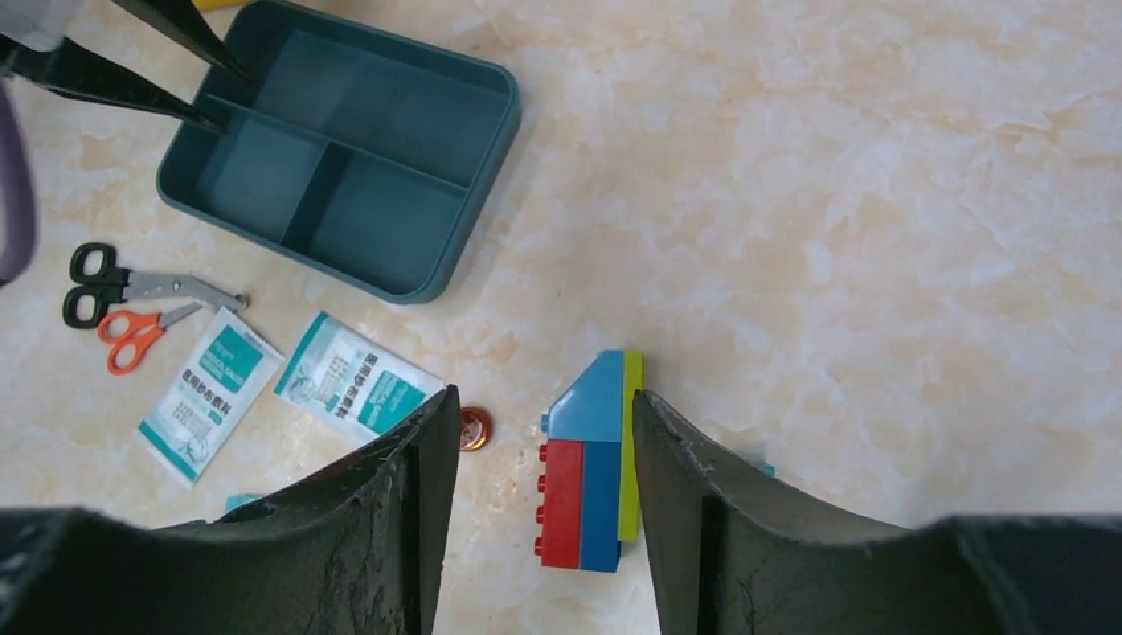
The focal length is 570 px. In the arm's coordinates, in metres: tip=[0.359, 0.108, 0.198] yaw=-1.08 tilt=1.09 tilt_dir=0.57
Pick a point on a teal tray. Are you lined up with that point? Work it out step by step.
Teal tray: pixel (348, 171)
Spot straight below the gripper: (597, 422)
Offset right in the picture ≈ -0.166 m
Offset up in the picture ≈ 0.166 m
Picture right, in the arm's axes = (cos(yaw), sin(yaw)) = (cos(-1.08), sin(-1.08)) = (0.471, -0.882)
Picture up, in the arm's axes = (-sin(yaw), cos(yaw)) = (0.882, 0.471)
Move = offset right * picture right + offset up * picture up = -0.166 * (0.471, -0.882) + 0.166 * (0.882, 0.471) = (0.068, 0.225) m
Goal = tip + move = (0.359, 0.108) + (0.068, 0.225) = (0.427, 0.333) m
Length of the move = sqrt(0.068^2 + 0.225^2) = 0.235 m
Lined up (within 0.02 m)? 0.235 >= 0.02, so no
